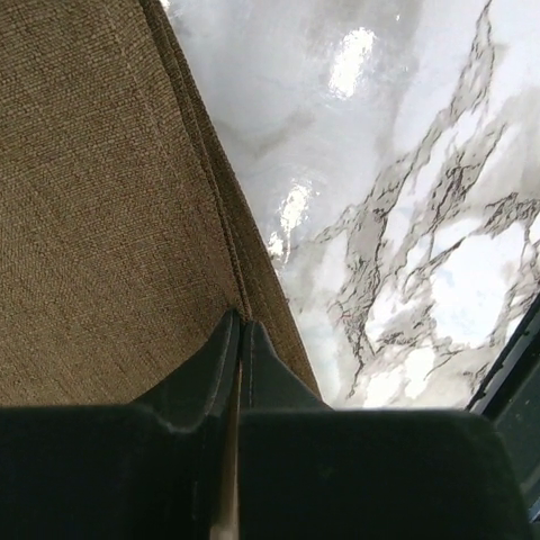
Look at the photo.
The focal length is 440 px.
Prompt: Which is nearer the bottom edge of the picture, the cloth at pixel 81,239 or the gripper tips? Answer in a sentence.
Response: The gripper tips are closer to the bottom edge than the cloth at pixel 81,239.

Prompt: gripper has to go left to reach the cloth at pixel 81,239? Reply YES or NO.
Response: YES

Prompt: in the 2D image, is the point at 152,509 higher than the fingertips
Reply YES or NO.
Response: NO.

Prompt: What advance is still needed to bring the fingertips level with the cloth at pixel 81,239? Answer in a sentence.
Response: The approach-axis offset between the TCP and the cloth at pixel 81,239 is 1.3 cm.

